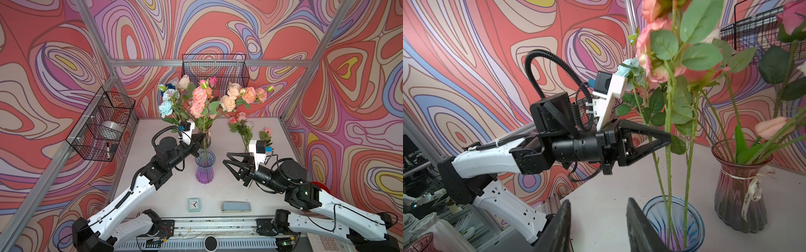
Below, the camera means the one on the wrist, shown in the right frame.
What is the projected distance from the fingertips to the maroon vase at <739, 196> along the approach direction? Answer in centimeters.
Around 16.2 centimeters to go.
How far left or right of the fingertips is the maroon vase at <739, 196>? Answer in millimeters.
342 millimeters to the right or so.
